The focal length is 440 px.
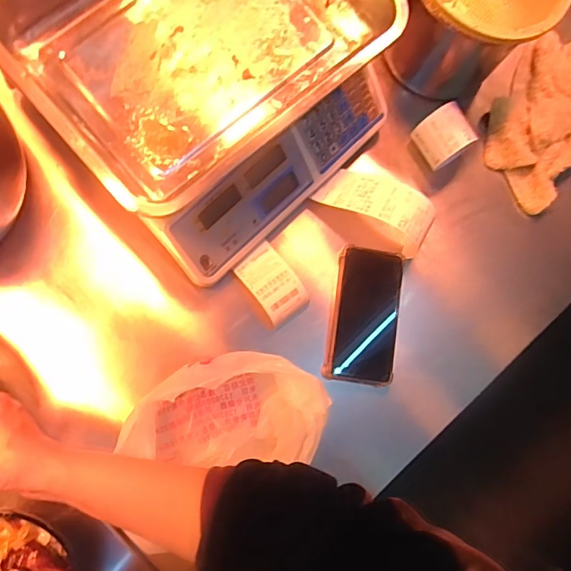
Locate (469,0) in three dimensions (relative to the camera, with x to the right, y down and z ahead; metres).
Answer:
(0.222, -0.343, 0.648)

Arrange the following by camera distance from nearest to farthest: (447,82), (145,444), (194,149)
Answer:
(145,444)
(194,149)
(447,82)

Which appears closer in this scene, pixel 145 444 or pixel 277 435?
pixel 145 444

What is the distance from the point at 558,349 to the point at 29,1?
6.733ft

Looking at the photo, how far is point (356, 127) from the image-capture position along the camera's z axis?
1.963ft

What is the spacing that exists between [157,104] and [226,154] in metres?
0.087

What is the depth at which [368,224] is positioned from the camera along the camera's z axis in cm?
62.0

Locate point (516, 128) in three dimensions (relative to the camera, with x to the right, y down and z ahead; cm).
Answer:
(29.6, -19.5, 65.7)

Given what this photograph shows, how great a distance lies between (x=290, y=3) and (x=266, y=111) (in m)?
0.126

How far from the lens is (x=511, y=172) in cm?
67.2

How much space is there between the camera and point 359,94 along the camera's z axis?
0.591 meters

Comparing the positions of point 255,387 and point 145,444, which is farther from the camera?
point 255,387

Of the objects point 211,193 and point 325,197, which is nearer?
point 211,193

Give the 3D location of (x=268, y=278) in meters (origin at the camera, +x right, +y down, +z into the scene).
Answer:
(-0.024, -0.003, 0.542)

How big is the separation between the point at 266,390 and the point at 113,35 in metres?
0.417

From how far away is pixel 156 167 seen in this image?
0.468m

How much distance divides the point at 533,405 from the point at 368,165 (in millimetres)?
1634

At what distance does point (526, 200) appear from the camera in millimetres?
666

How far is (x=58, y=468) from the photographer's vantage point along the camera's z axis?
0.972 ft

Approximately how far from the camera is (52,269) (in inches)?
20.17

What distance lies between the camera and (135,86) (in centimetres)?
48.7

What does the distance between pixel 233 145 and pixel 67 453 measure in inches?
13.52

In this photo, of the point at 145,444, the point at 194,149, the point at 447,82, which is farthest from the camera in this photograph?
the point at 447,82
